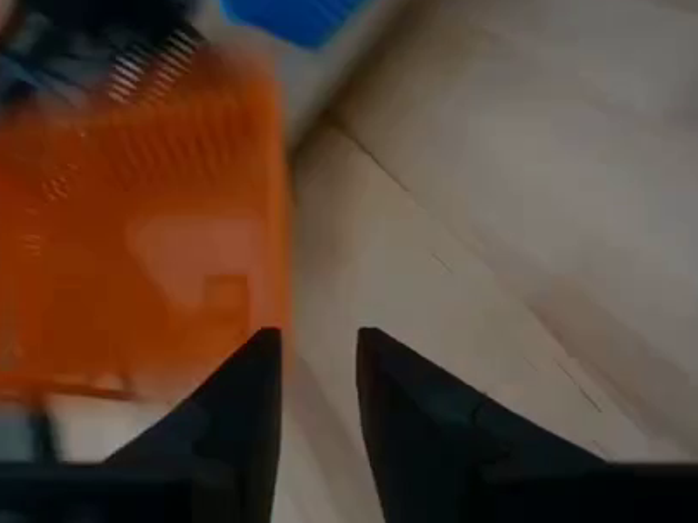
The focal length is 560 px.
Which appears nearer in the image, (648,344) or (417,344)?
(648,344)

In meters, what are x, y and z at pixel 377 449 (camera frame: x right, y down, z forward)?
(0.004, 0.031, 0.093)

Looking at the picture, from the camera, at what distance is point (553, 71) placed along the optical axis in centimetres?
28.4

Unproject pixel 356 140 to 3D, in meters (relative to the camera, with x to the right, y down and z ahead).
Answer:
(0.004, -0.076, 0.356)

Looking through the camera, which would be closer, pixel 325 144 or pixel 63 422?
pixel 325 144

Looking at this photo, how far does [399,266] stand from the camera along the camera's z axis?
0.308 meters

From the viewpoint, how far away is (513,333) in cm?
26.0

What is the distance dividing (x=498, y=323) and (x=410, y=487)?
0.195m

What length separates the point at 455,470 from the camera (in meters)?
0.066

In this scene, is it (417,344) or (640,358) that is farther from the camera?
(417,344)

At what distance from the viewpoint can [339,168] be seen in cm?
35.7

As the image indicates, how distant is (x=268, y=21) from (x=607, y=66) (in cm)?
17.0

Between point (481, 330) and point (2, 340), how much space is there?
0.682ft

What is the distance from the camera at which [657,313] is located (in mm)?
229

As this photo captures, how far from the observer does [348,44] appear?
322 mm

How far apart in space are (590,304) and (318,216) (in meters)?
0.170

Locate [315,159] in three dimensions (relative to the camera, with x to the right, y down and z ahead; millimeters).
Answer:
(-24, -68, 373)

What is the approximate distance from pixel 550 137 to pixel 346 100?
14.3 cm

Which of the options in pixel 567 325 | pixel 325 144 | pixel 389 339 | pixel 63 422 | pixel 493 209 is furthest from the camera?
pixel 63 422

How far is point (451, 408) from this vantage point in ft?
0.243

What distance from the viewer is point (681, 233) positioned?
0.760ft

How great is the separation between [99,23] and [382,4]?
0.246 meters

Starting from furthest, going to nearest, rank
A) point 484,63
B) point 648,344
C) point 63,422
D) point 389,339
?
point 63,422
point 484,63
point 648,344
point 389,339
